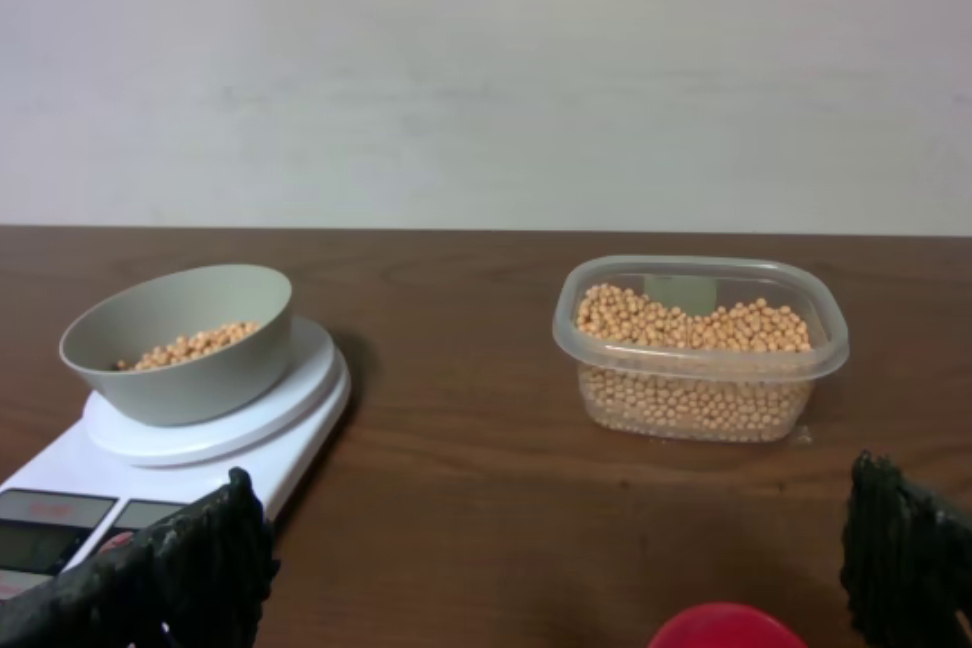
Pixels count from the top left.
Relative to where the hand is now, is the scale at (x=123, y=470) left or right?
Answer:
Left, I think.
Measure the sideways offset of the bowl at (x=195, y=299) from the jaws.
Answer:
About 9.0 in left, I think.
if the hand moves 10 in straight ahead, does it still fall short of the scale
Answer:
no
In the direction the gripper is pointing, how far off is the bowl at (x=195, y=299)?
Answer:
Approximately 10.8 in.
